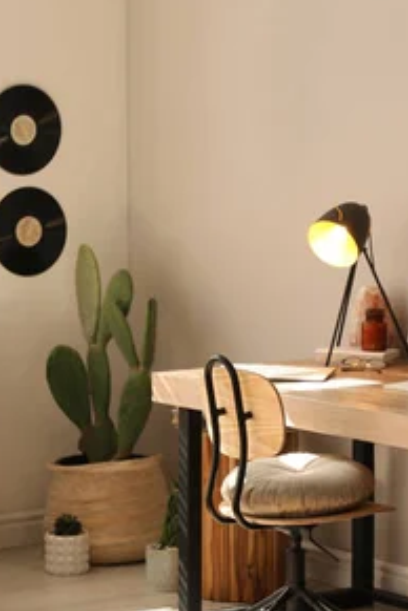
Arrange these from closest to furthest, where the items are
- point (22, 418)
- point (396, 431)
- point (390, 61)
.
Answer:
point (396, 431)
point (390, 61)
point (22, 418)

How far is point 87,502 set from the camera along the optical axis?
6237mm

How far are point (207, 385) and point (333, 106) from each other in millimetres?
1436

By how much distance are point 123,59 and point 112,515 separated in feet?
5.21

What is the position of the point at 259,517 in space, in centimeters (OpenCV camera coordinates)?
(13, 50, 461)

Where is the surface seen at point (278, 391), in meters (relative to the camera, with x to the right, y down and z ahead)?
(0.18, 0.21, 4.81)

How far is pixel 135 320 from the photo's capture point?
674cm

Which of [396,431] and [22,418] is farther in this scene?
[22,418]

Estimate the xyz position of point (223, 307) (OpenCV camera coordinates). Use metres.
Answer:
(0.06, 0.01, 6.31)

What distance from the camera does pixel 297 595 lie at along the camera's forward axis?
4.85 m

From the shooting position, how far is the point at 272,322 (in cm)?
608

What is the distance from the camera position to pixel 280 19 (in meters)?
5.95

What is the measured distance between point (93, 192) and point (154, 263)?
32 cm

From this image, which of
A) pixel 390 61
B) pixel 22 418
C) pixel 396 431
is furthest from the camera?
pixel 22 418

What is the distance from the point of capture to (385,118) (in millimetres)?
5566

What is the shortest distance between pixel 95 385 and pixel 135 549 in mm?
541

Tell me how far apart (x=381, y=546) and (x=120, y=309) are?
128 centimetres

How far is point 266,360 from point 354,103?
0.92 m

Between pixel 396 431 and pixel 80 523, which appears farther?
pixel 80 523

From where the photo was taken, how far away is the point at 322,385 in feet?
16.5

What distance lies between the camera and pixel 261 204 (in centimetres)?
609

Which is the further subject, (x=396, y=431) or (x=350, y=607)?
(x=350, y=607)

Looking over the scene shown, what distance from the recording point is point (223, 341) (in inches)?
249
